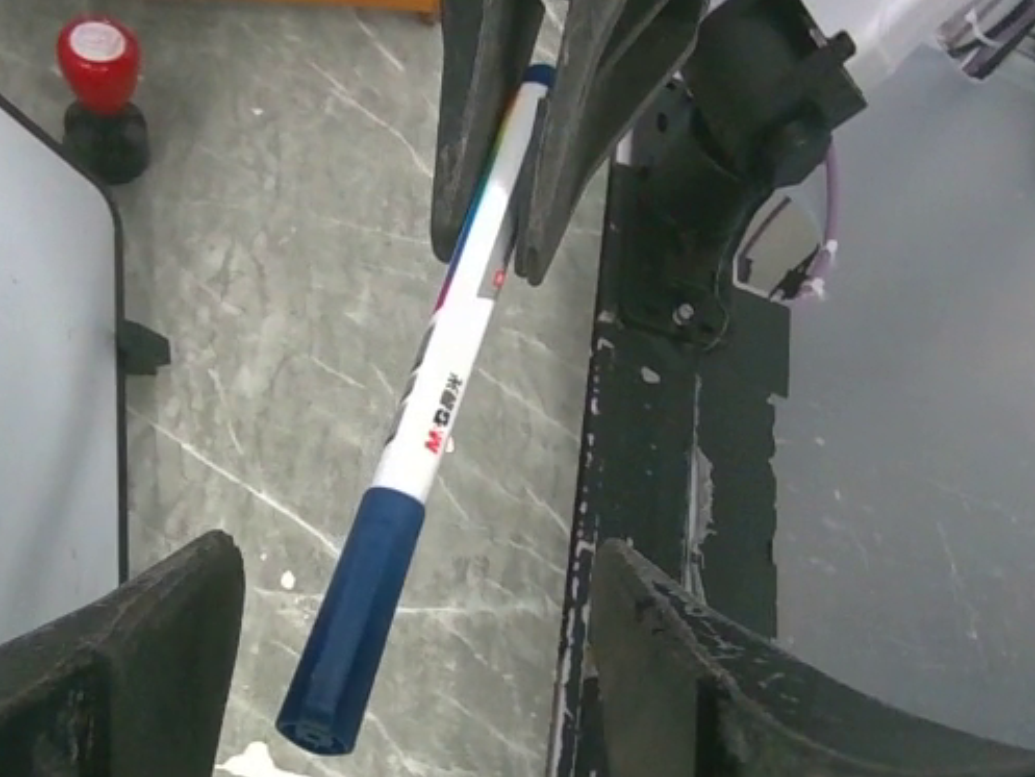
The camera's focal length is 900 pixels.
**Question:** Straight-line distance, the red cap near <94, 46> to the marker near <346, 642>?
A) 110.4 cm B) 36.2 cm C) 76.2 cm D) 52.5 cm
**Answer:** B)

**Question:** The red cap near <94, 46> width?
A) 1.2 cm B) 2.0 cm C) 3.3 cm
**Answer:** C)

**Question:** How far off is the red cap near <94, 46> from whoever took this picture?
A) 15.6 cm B) 24.8 cm C) 39.4 cm D) 9.8 cm
**Answer:** C)

